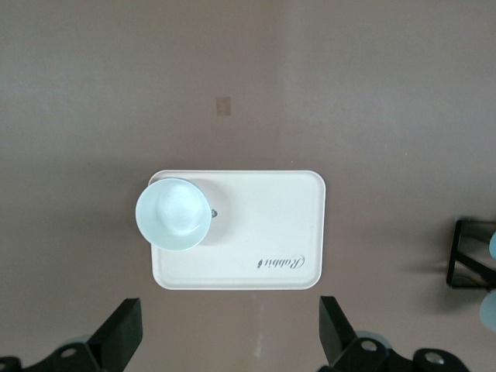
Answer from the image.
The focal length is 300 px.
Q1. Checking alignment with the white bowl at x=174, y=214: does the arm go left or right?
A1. left

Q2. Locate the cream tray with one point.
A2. x=256, y=232

